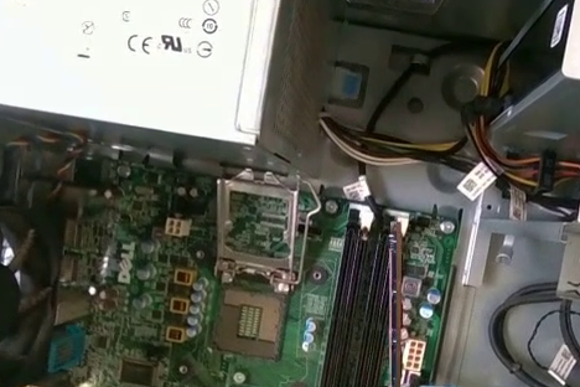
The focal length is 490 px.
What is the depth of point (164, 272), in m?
0.307
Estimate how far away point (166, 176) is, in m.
0.303
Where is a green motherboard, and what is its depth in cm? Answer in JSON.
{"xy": [202, 350], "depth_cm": 31.0}
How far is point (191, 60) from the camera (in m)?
0.157
